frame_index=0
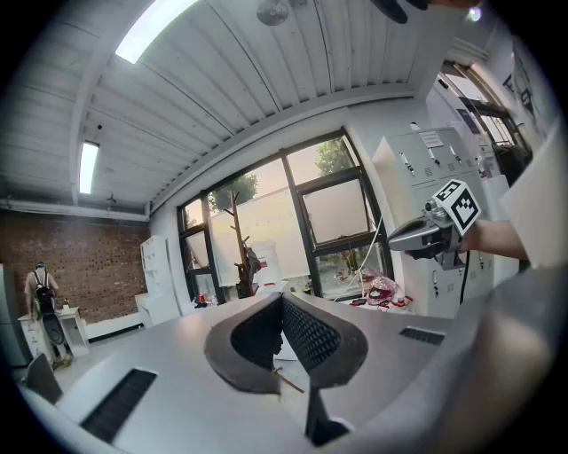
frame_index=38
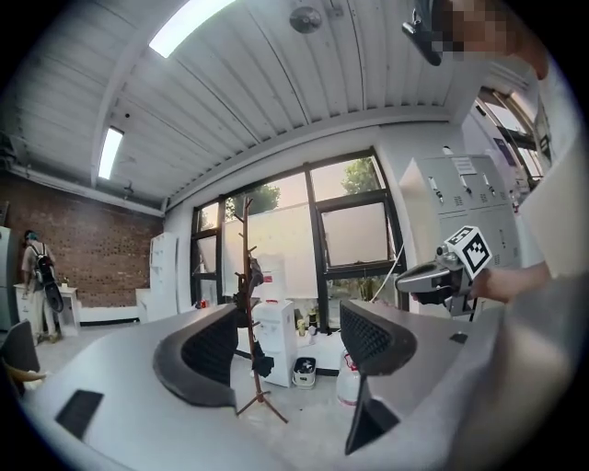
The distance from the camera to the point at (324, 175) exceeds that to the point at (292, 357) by 76 cm.
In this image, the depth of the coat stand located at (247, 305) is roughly 83 cm.
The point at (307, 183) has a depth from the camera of 182 cm.
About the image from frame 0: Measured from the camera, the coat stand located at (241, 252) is 93 cm away.
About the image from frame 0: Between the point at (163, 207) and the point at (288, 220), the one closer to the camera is the point at (288, 220).
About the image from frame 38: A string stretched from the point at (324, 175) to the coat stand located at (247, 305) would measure 182 cm.
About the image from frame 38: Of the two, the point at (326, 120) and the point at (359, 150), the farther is the point at (359, 150).
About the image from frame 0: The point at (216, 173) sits 201 cm from the camera.
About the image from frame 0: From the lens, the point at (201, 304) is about 214 cm away.
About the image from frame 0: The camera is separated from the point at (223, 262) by 222 cm.
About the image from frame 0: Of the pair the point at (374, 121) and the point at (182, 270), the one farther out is the point at (182, 270).
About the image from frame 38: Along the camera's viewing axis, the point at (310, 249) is 175 cm out.
